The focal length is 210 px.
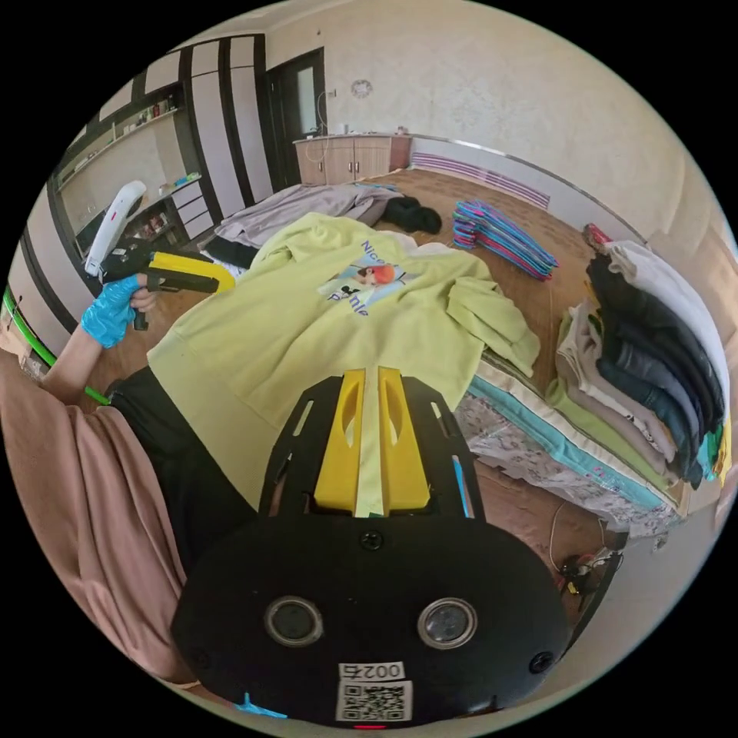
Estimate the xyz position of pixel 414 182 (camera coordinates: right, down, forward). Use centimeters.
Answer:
(37.1, -161.9, 139.4)

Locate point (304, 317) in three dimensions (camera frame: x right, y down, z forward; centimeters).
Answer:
(-13.4, -11.1, 41.3)

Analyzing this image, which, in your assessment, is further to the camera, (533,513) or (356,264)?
(533,513)

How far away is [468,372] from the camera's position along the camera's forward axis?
15.85 inches

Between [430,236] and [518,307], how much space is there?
453mm

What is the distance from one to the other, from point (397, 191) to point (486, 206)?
2.409 ft

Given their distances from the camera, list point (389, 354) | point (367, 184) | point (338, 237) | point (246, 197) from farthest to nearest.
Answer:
point (246, 197), point (367, 184), point (338, 237), point (389, 354)

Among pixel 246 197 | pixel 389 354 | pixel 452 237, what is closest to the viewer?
pixel 389 354

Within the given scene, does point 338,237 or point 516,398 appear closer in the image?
point 516,398

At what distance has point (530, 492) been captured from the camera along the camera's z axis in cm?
86.1

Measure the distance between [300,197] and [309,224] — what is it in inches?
22.98

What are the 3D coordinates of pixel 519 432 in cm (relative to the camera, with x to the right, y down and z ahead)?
(38.2, 15.5, 46.6)

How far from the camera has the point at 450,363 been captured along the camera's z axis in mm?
411

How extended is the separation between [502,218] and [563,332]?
1.773 feet

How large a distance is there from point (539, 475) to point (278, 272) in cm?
98.4

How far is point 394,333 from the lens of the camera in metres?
0.41

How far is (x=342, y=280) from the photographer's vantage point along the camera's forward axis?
48.9 cm

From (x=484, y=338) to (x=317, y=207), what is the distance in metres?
0.93

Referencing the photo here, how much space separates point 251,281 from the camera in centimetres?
43.5

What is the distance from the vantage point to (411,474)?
6.6 centimetres

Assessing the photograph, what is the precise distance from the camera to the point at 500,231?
2.016 ft

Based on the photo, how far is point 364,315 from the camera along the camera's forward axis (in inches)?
17.06

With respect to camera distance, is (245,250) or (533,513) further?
(533,513)
